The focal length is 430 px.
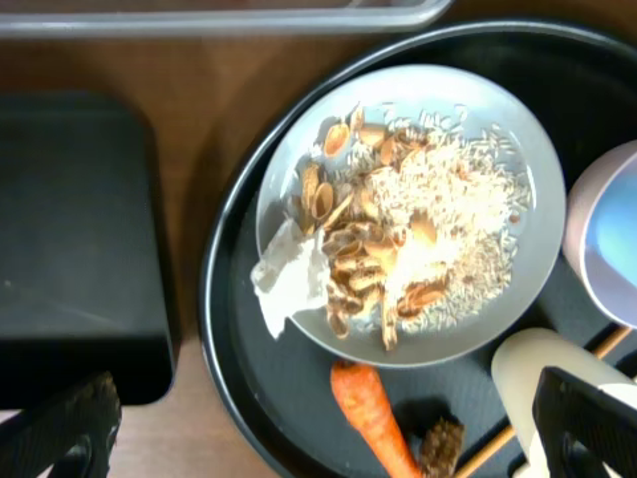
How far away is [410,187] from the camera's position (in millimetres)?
251

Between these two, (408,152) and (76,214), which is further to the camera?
(76,214)

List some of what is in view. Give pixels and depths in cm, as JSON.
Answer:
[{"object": "white wad", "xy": [283, 278], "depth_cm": 23.6}, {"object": "black tray", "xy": [24, 239], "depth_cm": 28.1}, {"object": "plate", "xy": [539, 158], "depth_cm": 25.1}]

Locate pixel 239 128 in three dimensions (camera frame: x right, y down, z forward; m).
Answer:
(-0.048, -0.068, 0.264)

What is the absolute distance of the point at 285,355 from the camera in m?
0.303

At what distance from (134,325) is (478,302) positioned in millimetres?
234

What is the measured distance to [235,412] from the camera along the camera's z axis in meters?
0.293

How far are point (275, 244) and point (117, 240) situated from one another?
0.108 meters

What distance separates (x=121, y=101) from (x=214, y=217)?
90 millimetres

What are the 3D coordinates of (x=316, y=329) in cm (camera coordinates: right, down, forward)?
(-0.1, 5.8, 27.6)

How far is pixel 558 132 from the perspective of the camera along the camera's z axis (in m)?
0.261

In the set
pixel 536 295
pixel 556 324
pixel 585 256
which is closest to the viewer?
pixel 585 256

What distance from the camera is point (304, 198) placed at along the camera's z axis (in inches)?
10.21

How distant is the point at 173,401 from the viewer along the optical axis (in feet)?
1.045

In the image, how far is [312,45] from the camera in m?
0.251

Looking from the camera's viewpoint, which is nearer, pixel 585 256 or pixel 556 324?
pixel 585 256

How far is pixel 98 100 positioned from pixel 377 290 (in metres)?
0.205

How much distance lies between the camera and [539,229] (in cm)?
26.6
